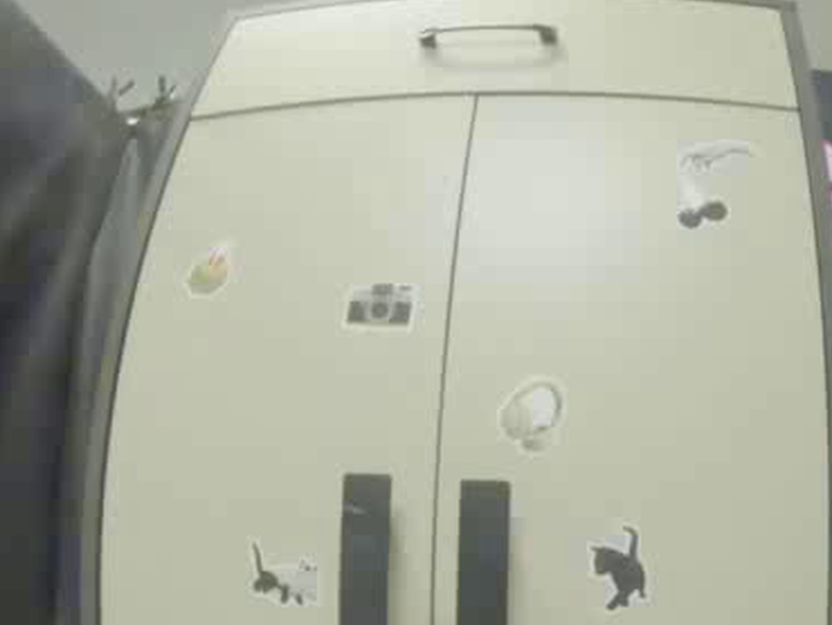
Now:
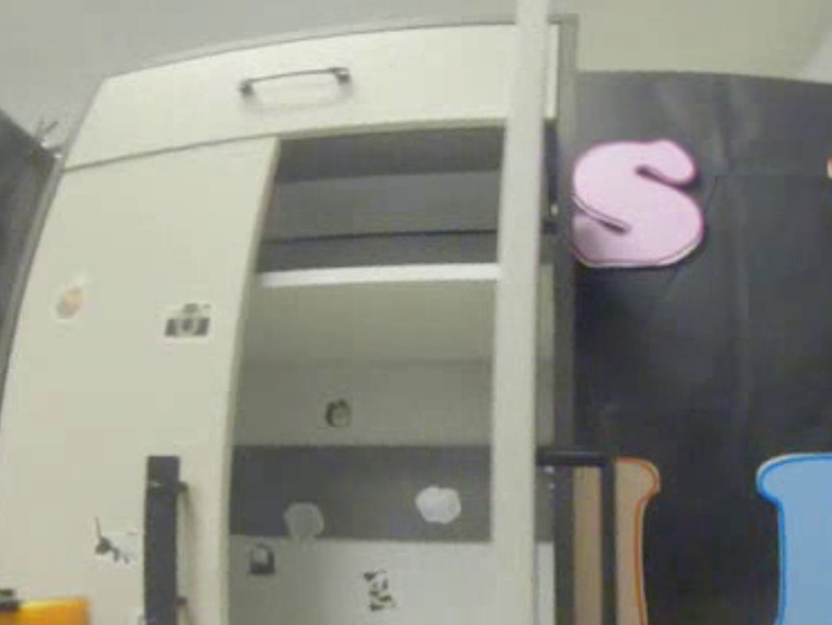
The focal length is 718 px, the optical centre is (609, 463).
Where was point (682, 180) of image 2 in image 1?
out of view
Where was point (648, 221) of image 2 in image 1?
hidden
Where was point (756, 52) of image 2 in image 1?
out of view
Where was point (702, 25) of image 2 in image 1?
[810, 26]
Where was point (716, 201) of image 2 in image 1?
out of view
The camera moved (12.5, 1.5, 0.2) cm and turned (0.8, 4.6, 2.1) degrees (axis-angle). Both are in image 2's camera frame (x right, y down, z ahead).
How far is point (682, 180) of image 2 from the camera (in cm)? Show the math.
Match in image 1: out of view, so can't triangulate
Estimated depth: about 91.8 cm
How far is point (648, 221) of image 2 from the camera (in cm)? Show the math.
Match in image 1: hidden, so can't triangulate
Estimated depth: about 90.9 cm
